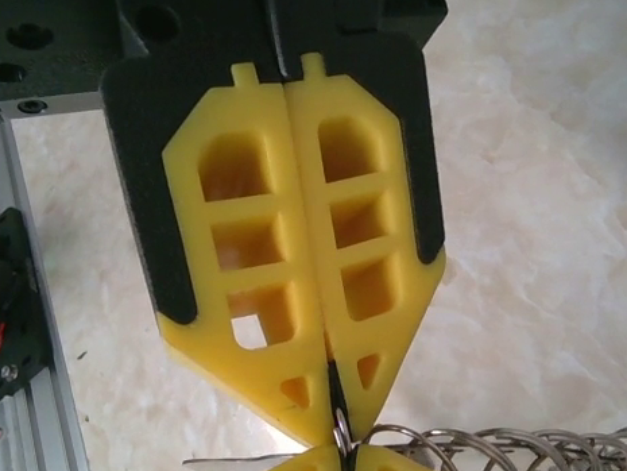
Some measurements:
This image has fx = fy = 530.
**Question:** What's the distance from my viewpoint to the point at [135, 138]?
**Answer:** Around 0.076 m

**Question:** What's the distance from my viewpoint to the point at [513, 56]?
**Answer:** Around 0.344 m

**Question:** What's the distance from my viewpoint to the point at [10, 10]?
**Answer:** Around 0.082 m

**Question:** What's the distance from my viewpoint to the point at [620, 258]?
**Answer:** Around 0.261 m

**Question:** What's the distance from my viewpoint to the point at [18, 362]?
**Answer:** Around 0.450 m

